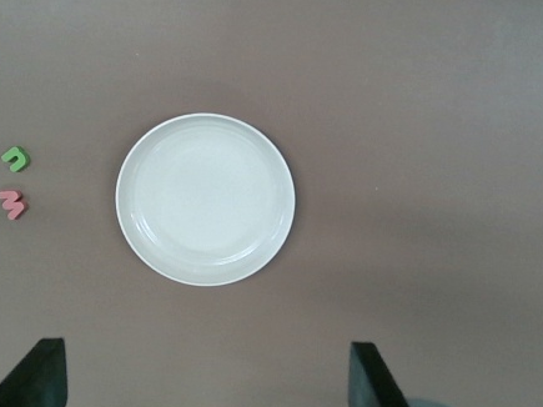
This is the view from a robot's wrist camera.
<question>What's the depth of point [523, 90] in this frame? [cm] Roughly is fine. Just the number.</question>
<answer>54</answer>
<question>How far would I have to move to get from point [373, 184] to point [463, 35] in a straight line? [cm] Roughly is fine. Just the number.</question>
<answer>19</answer>
<question>Does the gap between the lens and point [90, 211] exceed 120 cm?</question>
<answer>No</answer>
